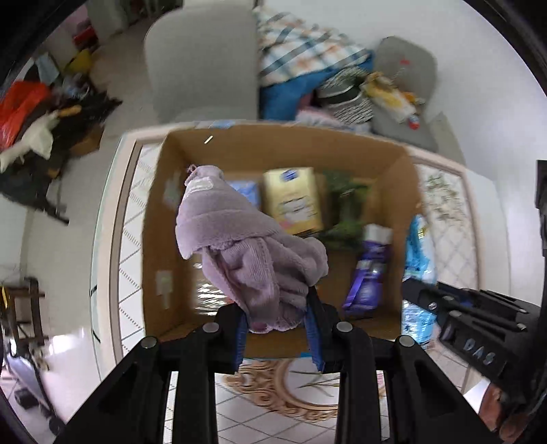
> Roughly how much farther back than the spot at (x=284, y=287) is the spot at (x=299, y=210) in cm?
17.2 cm
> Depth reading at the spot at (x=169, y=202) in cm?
24.1 cm
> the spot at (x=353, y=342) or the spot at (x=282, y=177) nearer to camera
The spot at (x=353, y=342)
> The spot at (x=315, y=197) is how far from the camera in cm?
27.8 cm
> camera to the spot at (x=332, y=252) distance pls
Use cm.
30.6 cm
